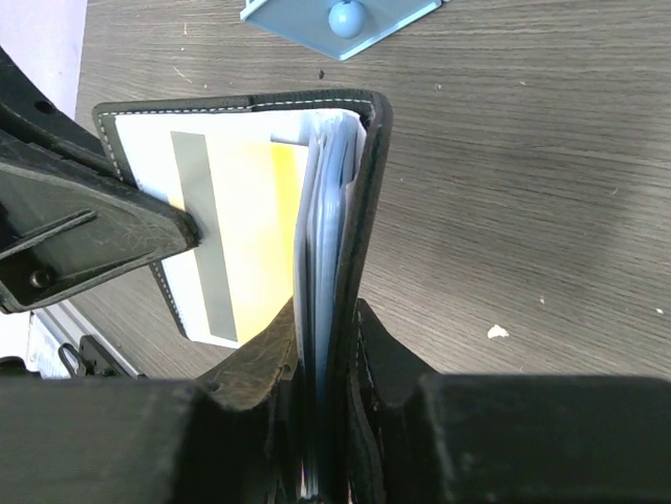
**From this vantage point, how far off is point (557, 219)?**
I'd say 203mm.

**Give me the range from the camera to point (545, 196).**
It's about 206mm away.

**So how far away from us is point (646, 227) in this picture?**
It's about 180mm away.

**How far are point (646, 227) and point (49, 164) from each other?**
It comes to 223mm.

